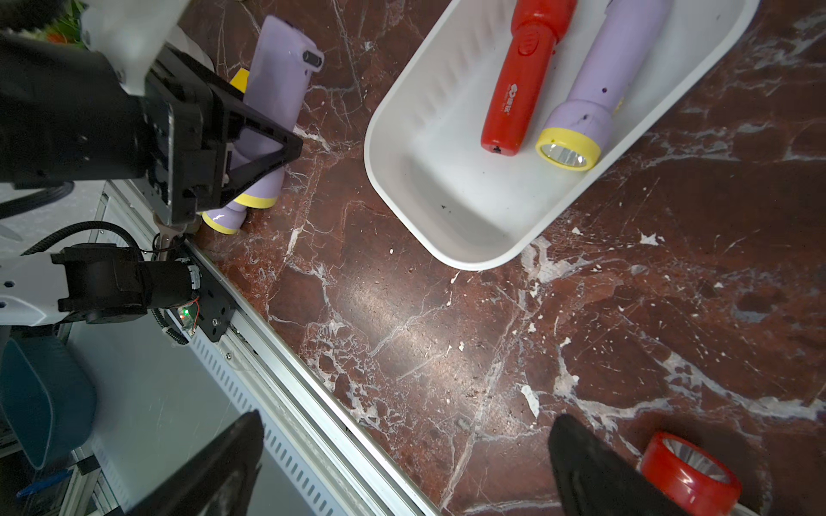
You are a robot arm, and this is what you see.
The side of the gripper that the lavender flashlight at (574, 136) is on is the right.
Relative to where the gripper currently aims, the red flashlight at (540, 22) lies 4.1 in to the right and 5.5 in up.
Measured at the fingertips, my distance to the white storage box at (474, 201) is 8.8 in.
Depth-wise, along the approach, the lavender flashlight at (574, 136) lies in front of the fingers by 6.3 in.
